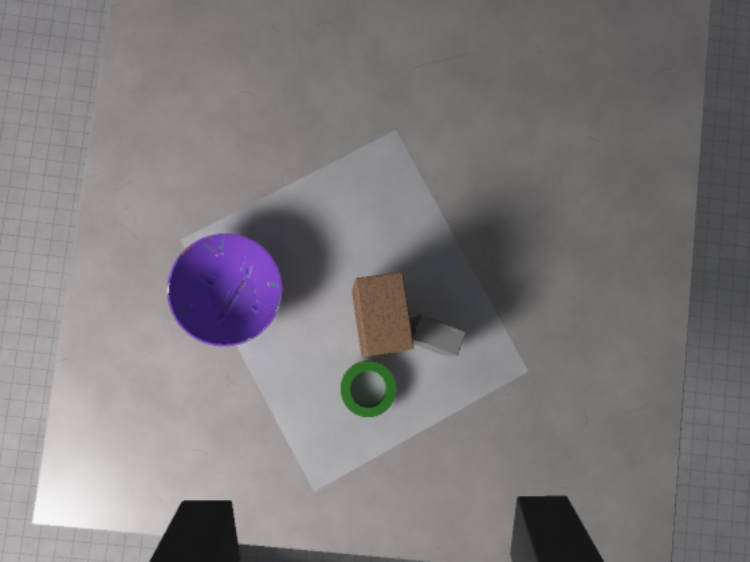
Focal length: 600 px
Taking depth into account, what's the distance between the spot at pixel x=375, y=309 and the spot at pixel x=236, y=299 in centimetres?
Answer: Roughly 15.3 cm.
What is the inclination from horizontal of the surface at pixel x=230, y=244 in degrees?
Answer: Roughly 63°.
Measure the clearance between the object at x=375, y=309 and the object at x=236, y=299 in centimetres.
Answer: Roughly 5.8 cm.
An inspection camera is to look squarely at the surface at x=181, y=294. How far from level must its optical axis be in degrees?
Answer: Roughly 29°.
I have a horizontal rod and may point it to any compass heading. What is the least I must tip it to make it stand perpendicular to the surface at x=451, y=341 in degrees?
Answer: Roughly 90°.
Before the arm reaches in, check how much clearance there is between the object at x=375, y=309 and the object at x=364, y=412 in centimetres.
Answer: Roughly 0.6 cm.
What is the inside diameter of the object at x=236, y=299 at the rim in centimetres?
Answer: Roughly 9.0 cm.
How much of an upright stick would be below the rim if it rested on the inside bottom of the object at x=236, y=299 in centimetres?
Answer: Roughly 4.2 cm.
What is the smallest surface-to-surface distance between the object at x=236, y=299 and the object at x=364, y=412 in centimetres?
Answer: Roughly 8.0 cm.
